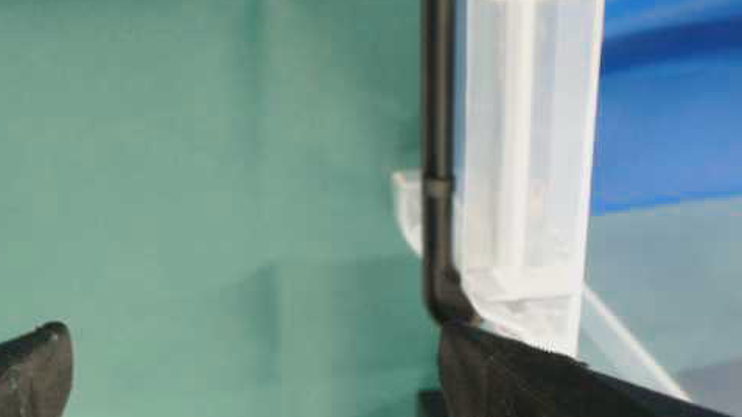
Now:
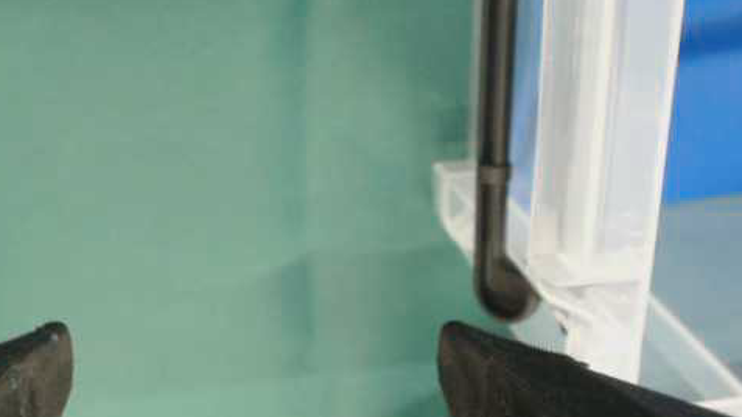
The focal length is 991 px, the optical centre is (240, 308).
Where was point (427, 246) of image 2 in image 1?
[388, 255]
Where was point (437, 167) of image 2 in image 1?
[396, 177]
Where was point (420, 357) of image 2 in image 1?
[385, 364]
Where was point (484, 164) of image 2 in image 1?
[429, 177]
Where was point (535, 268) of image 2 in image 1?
[470, 282]
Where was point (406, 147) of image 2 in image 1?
[366, 156]
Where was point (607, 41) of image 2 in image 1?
[529, 59]
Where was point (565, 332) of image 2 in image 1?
hidden
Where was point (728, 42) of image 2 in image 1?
[684, 49]
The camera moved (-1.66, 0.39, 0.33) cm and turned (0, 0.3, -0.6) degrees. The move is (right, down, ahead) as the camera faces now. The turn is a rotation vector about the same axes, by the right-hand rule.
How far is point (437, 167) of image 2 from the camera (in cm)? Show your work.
Same point in image 1: (396, 177)
Lens distortion: small
Without the rotation = (396, 177) rotated by (0, -0.3, 0.6) degrees = (392, 179)
Shift in x = 392 - 437 = -45 px
Pixels from centre = 392 - 240 = 152 px
Depth = (focal length · move right - pixels from centre · move ahead) / shift = (991 · (-1.66) - 152 · 0.33) / (-45) = (-1645.06 - 50.16) / (-45) = -1695.22 / (-45) = 37.7 cm
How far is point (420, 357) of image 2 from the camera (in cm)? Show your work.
Same point in image 1: (385, 364)
Lens distortion: small
Without the rotation = (385, 364) rotated by (0, -0.3, 0.6) degrees = (379, 365)
Shift in x = 379 - 420 = -41 px
Pixels from centre = 379 - 240 = 139 px
Depth = (focal length · move right - pixels from centre · move ahead) / shift = (991 · (-1.66) - 139 · 0.33) / (-41) = (-1645.06 - 45.87) / (-41) = -1690.93 / (-41) = 41.2 cm
